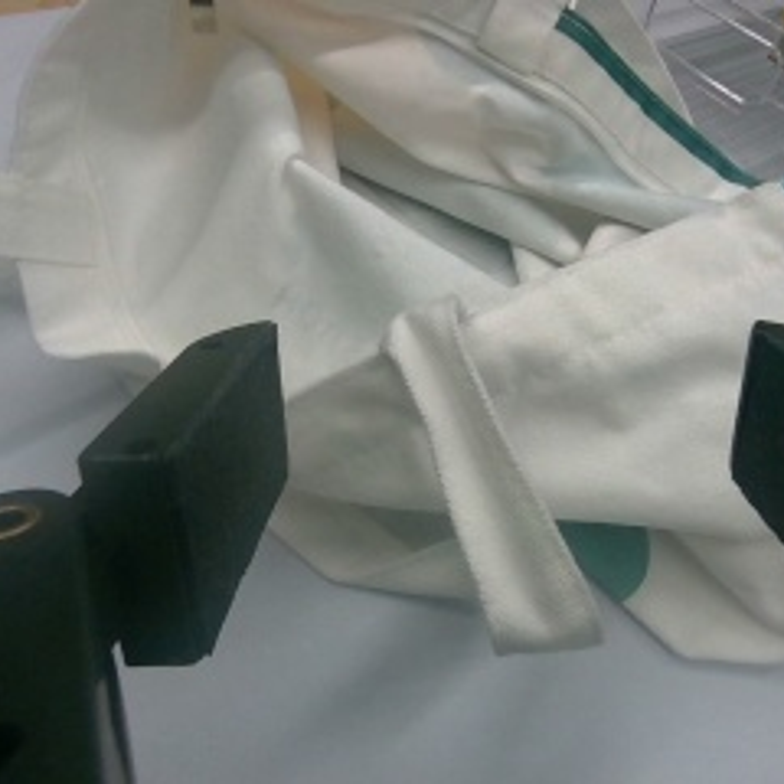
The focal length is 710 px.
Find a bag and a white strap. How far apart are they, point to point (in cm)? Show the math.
Bag: at (416, 178), depth ≈ 31.7 cm
White strap: at (530, 586), depth ≈ 14.7 cm
Gap in the image plane ≈ 14.1 cm
Depth gap = 31.7 − 14.7 = 17.0 cm
Total distance = √(gap in the image plane² + depth gap²) = √(14.1² + 17.0²) = 22.1 cm
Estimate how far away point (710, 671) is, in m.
0.221
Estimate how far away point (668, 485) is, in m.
0.193
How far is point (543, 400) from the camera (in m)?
0.191
